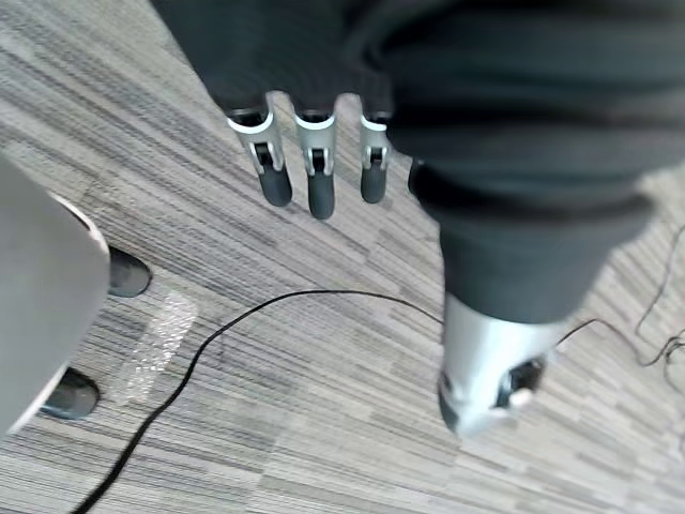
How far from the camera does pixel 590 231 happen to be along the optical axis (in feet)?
0.247

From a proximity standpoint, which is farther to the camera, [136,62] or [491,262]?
[136,62]

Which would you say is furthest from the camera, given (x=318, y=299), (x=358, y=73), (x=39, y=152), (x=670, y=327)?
(x=670, y=327)

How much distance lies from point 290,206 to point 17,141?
1.315 feet

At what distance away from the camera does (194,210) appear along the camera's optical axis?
1.836 feet

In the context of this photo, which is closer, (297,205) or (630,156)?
(630,156)

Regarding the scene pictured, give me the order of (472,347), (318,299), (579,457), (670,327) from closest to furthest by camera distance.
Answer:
1. (472,347)
2. (318,299)
3. (579,457)
4. (670,327)

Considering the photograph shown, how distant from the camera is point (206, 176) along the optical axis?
565 mm

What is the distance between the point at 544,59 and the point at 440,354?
0.832m

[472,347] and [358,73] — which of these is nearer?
[358,73]

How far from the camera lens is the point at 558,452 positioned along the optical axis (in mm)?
1056

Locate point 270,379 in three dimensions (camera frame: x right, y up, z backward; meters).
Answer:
(-0.159, -0.222, -0.627)

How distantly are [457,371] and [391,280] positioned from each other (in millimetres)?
587

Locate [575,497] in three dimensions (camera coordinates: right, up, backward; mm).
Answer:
(767, -799, -1107)

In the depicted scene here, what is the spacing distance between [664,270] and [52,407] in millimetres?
2072

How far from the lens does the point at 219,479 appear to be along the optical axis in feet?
1.927

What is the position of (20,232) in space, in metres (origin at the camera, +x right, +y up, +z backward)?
(-0.177, 0.017, -0.172)

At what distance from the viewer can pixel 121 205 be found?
51.3cm

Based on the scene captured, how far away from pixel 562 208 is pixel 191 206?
593 millimetres

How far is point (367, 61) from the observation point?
0.060 m

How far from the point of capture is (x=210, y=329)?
0.578 meters

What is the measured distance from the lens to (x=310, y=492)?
66.9 centimetres

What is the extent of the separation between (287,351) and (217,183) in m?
0.341
